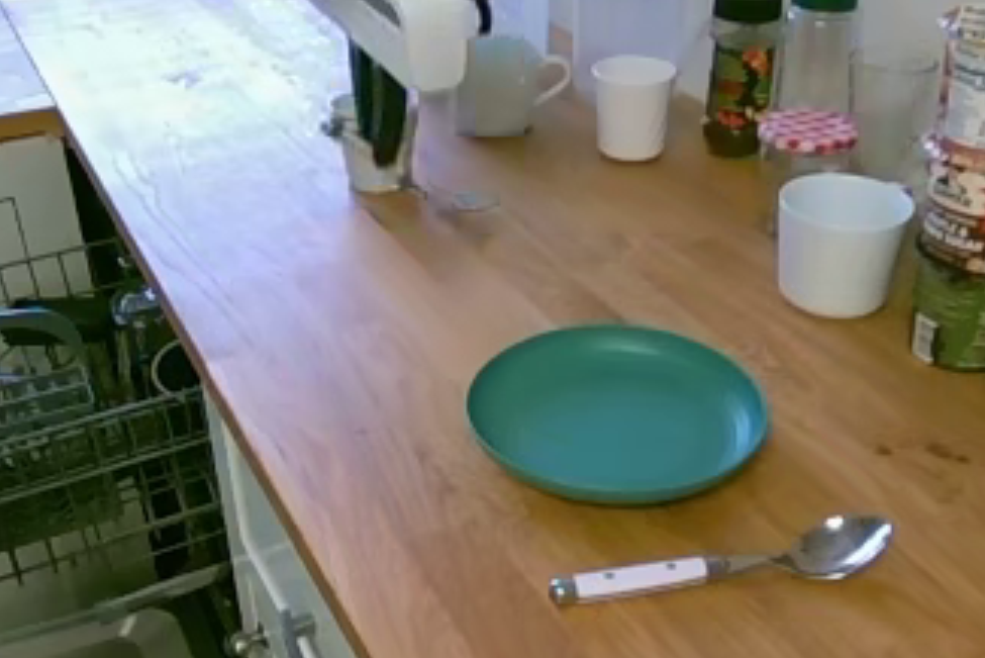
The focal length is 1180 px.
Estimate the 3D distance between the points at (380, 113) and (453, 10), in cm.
13.4
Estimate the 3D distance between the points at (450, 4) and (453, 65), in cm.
4.0
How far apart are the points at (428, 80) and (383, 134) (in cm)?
11.8
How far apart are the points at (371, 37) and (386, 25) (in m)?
0.03
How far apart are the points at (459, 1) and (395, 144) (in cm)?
16.3
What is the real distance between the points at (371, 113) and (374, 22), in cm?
9.3
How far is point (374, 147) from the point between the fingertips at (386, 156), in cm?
1.3
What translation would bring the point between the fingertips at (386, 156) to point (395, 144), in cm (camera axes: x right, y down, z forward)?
0.9, -0.6, -2.0
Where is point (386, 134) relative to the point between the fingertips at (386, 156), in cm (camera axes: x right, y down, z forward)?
0.4, -1.0, -3.2
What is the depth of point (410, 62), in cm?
80.1
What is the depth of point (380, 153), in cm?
92.1
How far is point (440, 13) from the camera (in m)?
0.78
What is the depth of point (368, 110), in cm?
91.5
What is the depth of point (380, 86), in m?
0.88
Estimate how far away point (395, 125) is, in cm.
90.8
